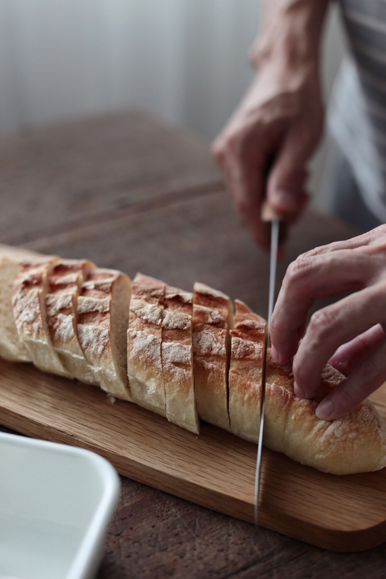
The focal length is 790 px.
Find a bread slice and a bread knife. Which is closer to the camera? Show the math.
Bread slice: at (179, 359), depth ~ 42.5 cm
Bread knife: at (268, 319), depth ~ 49.6 cm
Compare the depths: 42.5 < 49.6
Answer: bread slice
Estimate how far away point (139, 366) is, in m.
0.430
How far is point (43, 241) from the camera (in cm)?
59.0
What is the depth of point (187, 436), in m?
0.432
